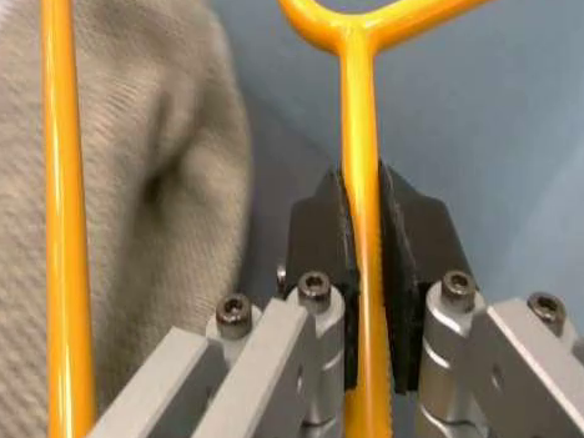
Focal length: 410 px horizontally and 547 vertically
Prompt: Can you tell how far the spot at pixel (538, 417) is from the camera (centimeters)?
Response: 6.1

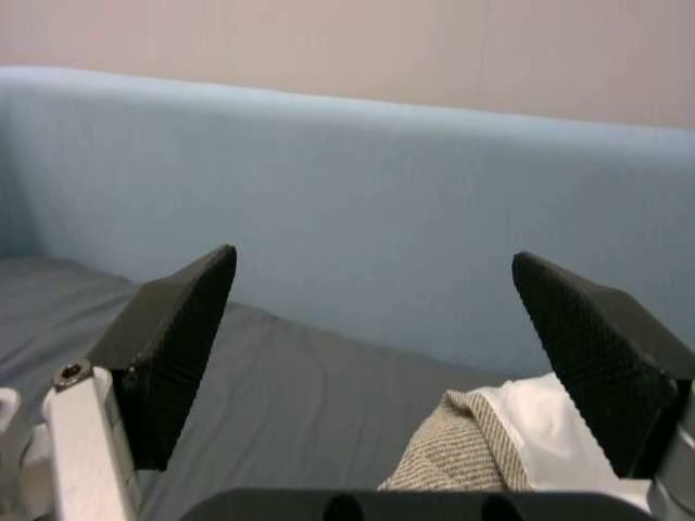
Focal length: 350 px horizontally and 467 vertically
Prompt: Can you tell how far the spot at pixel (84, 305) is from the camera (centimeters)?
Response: 68.4

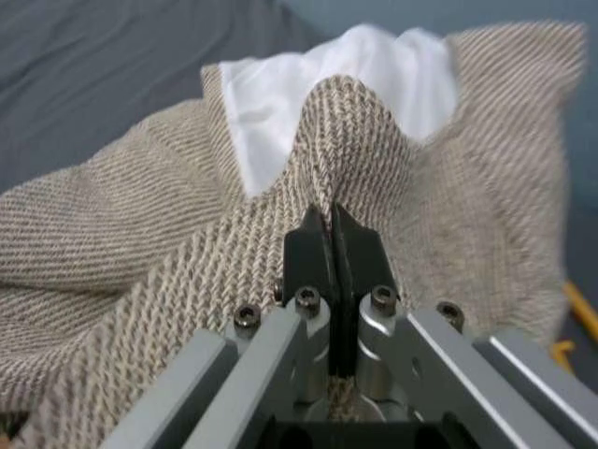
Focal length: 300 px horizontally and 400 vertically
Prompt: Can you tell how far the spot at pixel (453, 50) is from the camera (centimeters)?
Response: 25.2

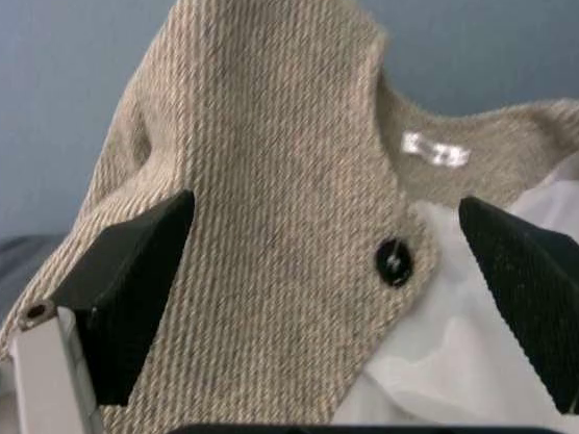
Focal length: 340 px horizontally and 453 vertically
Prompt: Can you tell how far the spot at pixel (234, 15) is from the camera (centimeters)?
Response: 18.3

